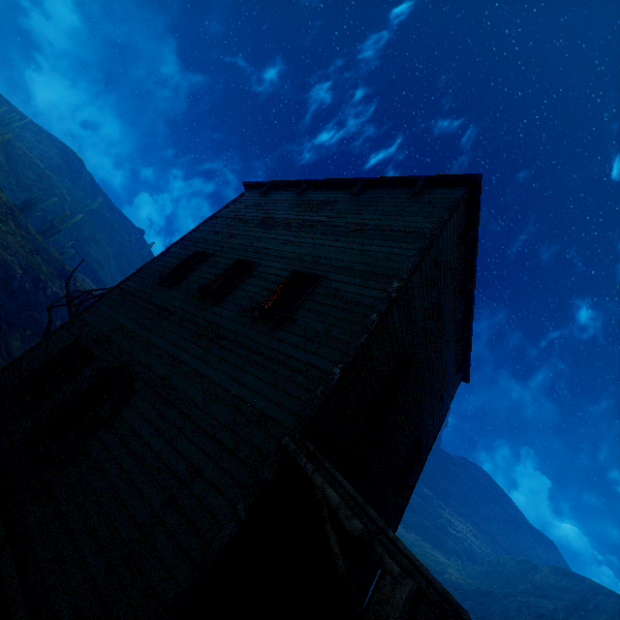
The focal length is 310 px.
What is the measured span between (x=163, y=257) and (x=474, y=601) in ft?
210

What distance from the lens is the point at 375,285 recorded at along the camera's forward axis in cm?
581

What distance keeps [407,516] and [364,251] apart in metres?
93.6

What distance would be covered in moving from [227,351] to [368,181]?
6274 mm

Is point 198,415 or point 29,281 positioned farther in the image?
point 29,281

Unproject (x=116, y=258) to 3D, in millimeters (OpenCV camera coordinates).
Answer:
(-44849, -12027, 71938)

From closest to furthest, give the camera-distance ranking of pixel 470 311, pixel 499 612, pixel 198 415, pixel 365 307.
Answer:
pixel 198 415
pixel 365 307
pixel 470 311
pixel 499 612

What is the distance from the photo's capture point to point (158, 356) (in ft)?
20.6

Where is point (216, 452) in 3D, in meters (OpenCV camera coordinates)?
(-1.29, 1.98, 4.29)

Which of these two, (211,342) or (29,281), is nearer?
(211,342)

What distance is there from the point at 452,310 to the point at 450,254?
6.94 feet

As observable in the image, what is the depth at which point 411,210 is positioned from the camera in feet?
24.0

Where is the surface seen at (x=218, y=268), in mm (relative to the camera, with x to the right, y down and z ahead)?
(-2416, -1086, 8180)

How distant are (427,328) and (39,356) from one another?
957 cm

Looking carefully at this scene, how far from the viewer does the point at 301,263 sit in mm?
7148

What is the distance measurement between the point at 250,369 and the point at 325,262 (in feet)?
9.74

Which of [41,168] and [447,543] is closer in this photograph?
[41,168]

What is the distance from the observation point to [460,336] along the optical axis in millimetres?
10430

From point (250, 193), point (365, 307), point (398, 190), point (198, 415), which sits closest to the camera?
point (198, 415)

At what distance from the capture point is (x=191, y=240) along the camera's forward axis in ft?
33.2

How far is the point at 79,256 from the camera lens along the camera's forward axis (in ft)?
170

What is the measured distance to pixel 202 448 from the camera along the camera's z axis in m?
4.41

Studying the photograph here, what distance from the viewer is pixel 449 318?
888 cm
